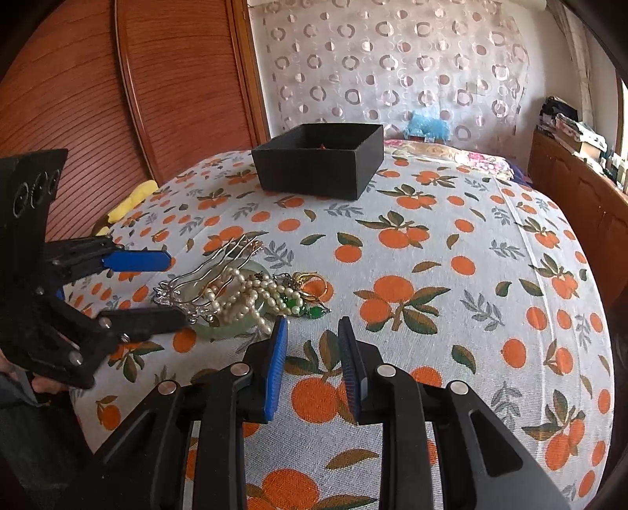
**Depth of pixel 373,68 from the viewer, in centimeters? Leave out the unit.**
143.8

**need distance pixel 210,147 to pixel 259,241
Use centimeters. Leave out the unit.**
110.3

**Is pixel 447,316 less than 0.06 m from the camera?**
No

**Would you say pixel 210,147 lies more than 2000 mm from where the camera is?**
No

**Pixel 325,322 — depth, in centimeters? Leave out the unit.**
14.8

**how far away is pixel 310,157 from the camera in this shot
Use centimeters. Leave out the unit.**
22.9

